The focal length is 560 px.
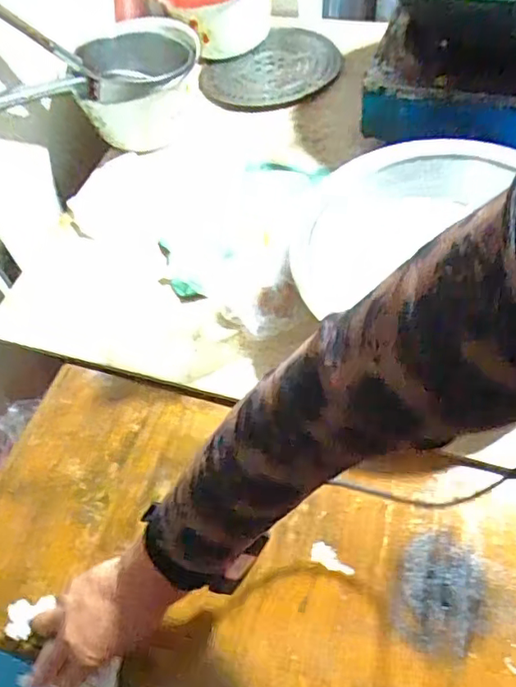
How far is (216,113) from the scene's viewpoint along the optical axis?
3.113 ft

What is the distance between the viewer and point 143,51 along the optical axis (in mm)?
1024

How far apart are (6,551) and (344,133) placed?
0.753 metres

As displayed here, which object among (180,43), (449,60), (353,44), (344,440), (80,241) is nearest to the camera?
(344,440)

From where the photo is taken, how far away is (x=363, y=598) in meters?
0.522

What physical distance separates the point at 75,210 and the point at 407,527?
0.659 m

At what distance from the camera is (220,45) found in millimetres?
1090

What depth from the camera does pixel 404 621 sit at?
50.5cm

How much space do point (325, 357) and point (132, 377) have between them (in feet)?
1.429

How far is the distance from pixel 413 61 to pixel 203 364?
48.7 cm

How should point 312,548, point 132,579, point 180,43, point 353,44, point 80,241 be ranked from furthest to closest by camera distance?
point 353,44
point 180,43
point 80,241
point 312,548
point 132,579

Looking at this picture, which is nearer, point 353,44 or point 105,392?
point 105,392

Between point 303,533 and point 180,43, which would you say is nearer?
point 303,533

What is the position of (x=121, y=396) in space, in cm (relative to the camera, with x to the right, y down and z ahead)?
(-16.5, 6.6, 68.9)

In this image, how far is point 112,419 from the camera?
67.5 centimetres

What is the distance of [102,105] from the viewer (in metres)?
0.888

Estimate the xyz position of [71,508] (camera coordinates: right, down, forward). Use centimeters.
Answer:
(-20.8, 18.5, 62.0)

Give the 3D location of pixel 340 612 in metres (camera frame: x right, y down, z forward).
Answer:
(0.080, 0.259, 0.516)

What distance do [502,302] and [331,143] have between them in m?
0.742

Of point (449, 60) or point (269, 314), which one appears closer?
point (269, 314)

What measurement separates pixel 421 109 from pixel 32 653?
2.691ft

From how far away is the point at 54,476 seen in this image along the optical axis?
644 mm

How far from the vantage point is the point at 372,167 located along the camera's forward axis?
713mm
